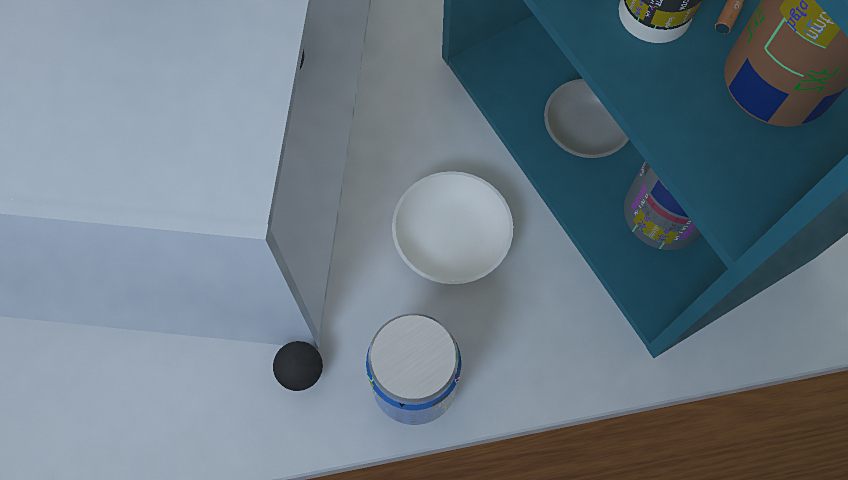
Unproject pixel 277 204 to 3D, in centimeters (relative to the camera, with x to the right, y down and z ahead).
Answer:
(-12.9, -3.1, 74.0)

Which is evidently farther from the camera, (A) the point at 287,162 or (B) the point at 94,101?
(A) the point at 287,162

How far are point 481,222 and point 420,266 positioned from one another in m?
0.070

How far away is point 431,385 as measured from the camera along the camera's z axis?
0.596m

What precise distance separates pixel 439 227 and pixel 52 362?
34.3cm

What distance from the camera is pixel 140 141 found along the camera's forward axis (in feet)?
1.595

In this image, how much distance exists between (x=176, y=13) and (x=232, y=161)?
0.359 ft

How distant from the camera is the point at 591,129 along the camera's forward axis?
0.760 m

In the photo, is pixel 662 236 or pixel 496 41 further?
pixel 496 41

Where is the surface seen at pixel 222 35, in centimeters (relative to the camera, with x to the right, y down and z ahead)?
(-12.2, -12.4, 51.2)

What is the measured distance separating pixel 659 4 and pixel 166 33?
30.4 centimetres

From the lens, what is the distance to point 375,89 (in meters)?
0.792

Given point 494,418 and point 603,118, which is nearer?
point 494,418

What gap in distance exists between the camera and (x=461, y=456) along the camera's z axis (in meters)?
1.279

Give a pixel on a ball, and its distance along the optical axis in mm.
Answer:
(297,366), 658 mm

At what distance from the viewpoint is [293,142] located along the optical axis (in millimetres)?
761

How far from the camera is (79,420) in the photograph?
682 mm

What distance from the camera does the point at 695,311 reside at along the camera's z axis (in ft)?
1.918
